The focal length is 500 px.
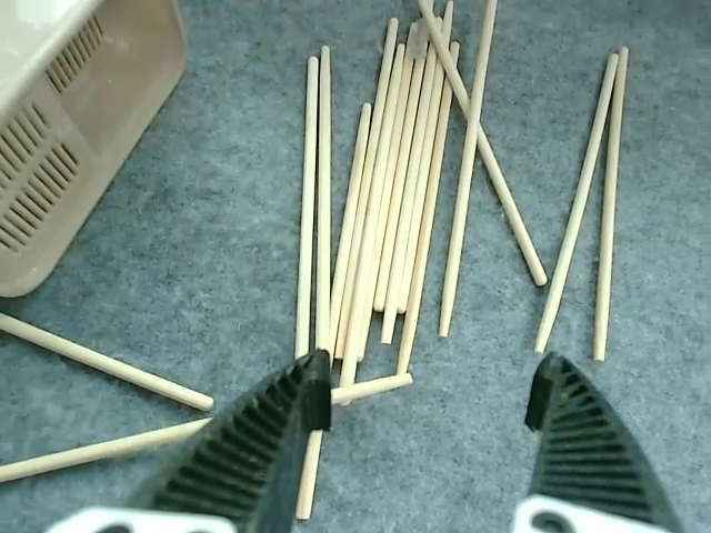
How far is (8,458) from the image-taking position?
7.15 inches

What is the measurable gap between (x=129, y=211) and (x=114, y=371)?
71 millimetres

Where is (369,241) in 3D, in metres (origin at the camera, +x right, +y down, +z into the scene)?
(0.000, -0.012, 0.228)

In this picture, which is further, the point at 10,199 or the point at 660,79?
the point at 660,79

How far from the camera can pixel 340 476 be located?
0.637ft

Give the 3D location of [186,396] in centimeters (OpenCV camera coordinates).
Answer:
(-7.0, 5.0, 19.2)

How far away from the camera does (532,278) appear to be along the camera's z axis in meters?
0.235

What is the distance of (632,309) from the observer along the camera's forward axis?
0.236 metres

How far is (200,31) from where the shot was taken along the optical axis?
0.261 metres

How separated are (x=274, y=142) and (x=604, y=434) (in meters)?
0.197

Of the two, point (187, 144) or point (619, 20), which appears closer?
point (187, 144)

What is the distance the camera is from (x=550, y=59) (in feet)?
0.937

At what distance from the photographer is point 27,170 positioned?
0.180 m

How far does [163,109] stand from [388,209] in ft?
0.388

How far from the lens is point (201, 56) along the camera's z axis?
0.256 meters

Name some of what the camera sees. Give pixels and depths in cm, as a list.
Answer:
- loose chopsticks (389,200): 23.9 cm

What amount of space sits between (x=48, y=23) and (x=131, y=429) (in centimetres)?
14.5

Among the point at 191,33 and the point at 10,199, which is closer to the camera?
the point at 10,199
